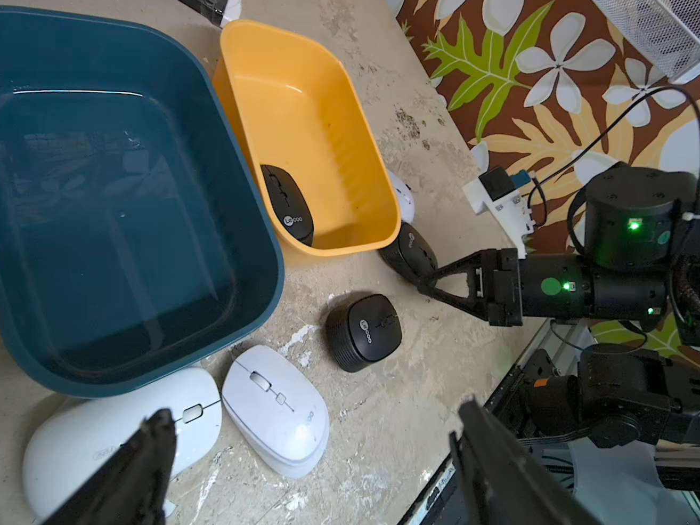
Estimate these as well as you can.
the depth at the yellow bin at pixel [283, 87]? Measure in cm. ~44.2 cm
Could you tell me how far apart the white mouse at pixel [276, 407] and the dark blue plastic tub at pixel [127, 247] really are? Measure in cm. ~16.0 cm
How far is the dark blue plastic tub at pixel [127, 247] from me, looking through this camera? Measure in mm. ~274 mm
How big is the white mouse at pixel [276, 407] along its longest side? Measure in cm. ~9.4 cm
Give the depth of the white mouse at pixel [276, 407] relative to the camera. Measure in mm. ~265 mm
